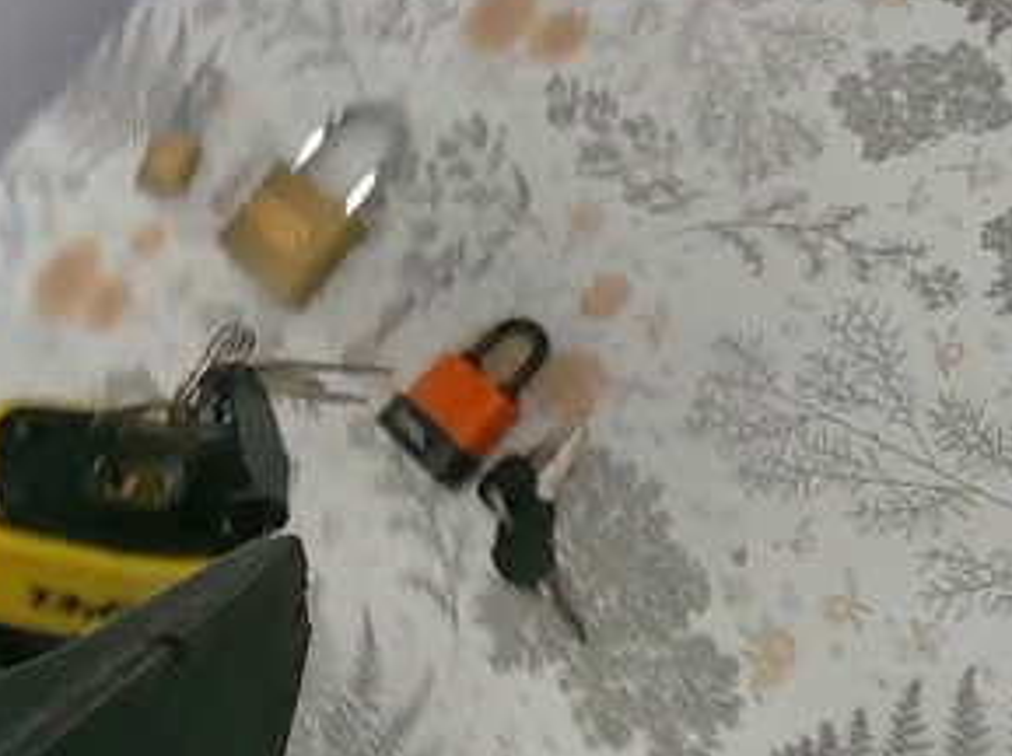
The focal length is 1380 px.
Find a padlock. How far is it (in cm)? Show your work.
Position in the image: (453, 414)
Edge pixels: (415, 456), (541, 329)
Size in the image = √((541 − 415)² + (456 − 329)²) = 179 px
True size ≈ 7.1 cm
Distance from the camera = focal length × true size / size in the image = 1380 × 7.1 / 179 = 54.7 cm
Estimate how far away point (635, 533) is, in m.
0.50
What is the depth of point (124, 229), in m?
0.70
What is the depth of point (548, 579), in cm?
50.7
